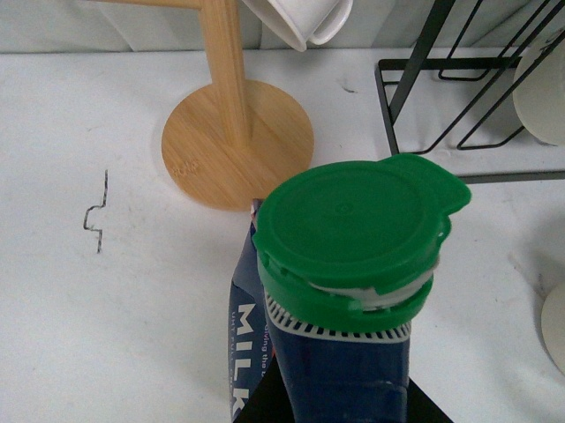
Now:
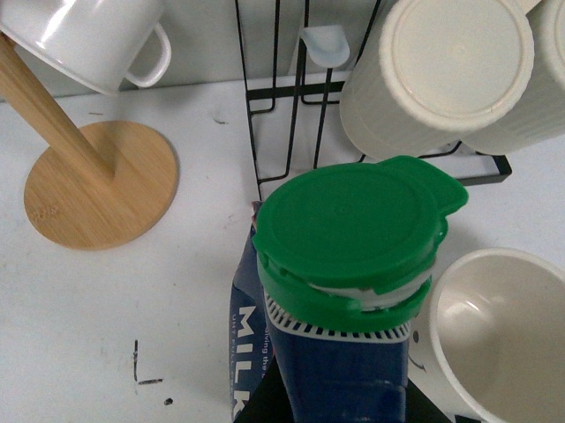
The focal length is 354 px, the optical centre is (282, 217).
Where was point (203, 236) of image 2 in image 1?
hidden
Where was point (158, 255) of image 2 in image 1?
hidden
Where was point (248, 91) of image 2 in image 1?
[380, 60]
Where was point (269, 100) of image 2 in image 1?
[399, 72]
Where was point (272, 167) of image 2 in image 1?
[407, 142]
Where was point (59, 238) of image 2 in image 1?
[202, 196]
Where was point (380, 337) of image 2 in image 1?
on the gripper
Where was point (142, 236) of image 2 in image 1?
hidden
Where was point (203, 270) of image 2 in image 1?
hidden
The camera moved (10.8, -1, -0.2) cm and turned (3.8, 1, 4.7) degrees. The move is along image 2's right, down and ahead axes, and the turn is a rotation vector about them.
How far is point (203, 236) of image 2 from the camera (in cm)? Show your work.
In image 1: hidden, so can't triangulate
Estimated depth ~ 29.0 cm
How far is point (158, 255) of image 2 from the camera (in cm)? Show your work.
In image 1: hidden, so can't triangulate
Estimated depth ~ 28.3 cm
